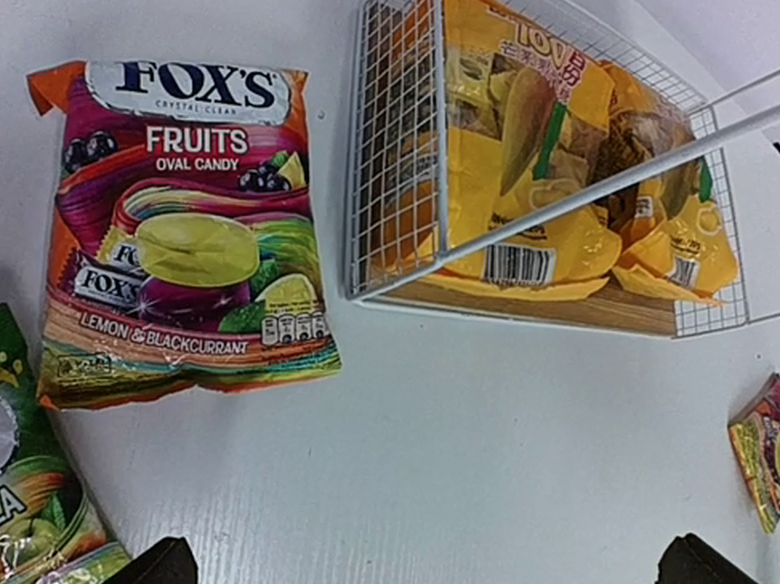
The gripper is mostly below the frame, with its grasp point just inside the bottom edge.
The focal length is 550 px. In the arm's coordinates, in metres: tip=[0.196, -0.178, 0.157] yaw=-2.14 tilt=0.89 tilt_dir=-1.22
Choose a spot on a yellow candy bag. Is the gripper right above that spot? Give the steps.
Yellow candy bag: at (526, 98)
Going straight down, the gripper lands at: (210, 481)
Offset right in the picture: about 0.116 m
Offset up in the picture: about 0.187 m
Picture right, in the arm's axes = (cos(yaw), sin(yaw)) = (cos(-2.14), sin(-2.14)) = (-0.539, -0.842)
Picture up, in the arm's axes = (-sin(yaw), cos(yaw)) = (0.842, -0.539)
Move = offset right * picture right + offset up * picture up = 0.116 * (-0.539, -0.842) + 0.187 * (0.842, -0.539) = (0.095, -0.198) m
New position = tip + move = (0.196, -0.178) + (0.095, -0.198) = (0.291, -0.376) m
Distance to move = sqrt(0.095^2 + (-0.198)^2) = 0.220 m
Lined up (within 0.02 m)? 0.220 >= 0.02, so no
